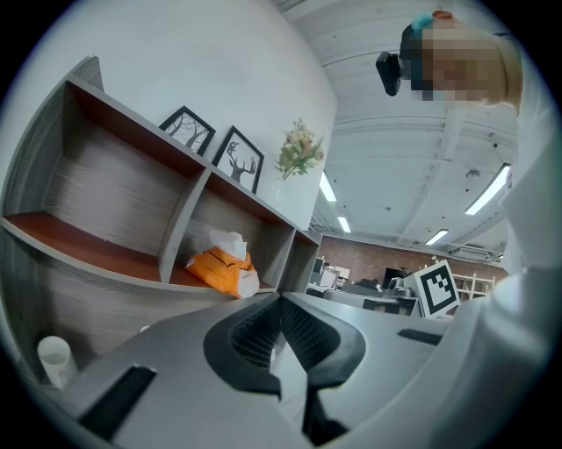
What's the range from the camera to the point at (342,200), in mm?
3197 mm
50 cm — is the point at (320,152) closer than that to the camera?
yes
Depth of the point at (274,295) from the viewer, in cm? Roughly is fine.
10 cm
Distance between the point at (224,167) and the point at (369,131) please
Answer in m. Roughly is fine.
2.04 m
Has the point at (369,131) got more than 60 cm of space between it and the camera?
yes
